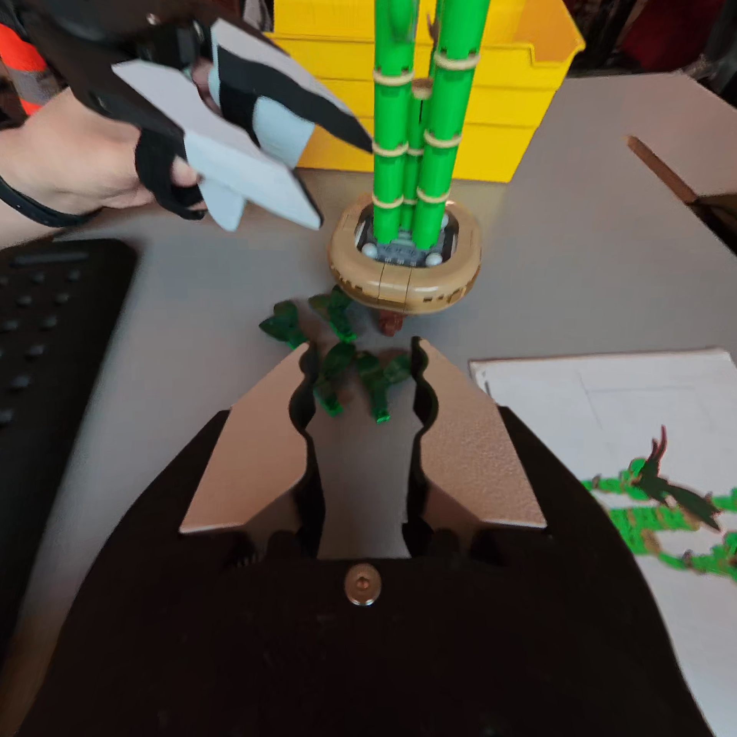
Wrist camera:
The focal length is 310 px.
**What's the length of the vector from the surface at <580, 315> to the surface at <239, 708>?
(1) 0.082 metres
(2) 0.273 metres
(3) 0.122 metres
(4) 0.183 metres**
2

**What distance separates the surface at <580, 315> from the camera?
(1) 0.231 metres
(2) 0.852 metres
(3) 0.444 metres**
1

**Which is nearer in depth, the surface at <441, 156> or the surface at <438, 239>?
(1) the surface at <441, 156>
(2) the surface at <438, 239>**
1

